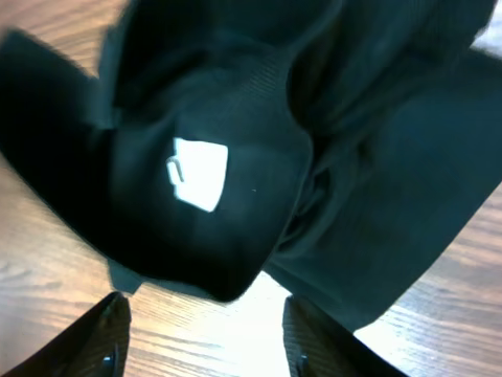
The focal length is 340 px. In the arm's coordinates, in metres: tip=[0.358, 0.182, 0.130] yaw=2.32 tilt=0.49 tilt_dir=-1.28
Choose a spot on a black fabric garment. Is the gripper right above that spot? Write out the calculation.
Black fabric garment: at (377, 124)
Where the gripper would land: (300, 199)
Gap right in the picture ≈ 0.039 m
Gap up in the picture ≈ 0.049 m
Picture right, in the arm's axes = (cos(yaw), sin(yaw)) = (cos(2.32), sin(2.32)) = (-0.681, 0.732)
Picture up, in the arm's axes = (-sin(yaw), cos(yaw)) = (-0.732, -0.681)
Move = gap right · picture right + gap up · picture up = 0.039 · (-0.681, 0.732) + 0.049 · (-0.732, -0.681) = (-0.062, -0.005) m
New position = tip + move = (0.358, 0.182) + (-0.062, -0.005) = (0.296, 0.177) m
Distance to move = √((-0.062)² + (-0.005)²) = 0.062 m
Lined up (within 0.02 m)? 0.062 ≥ 0.02, so no
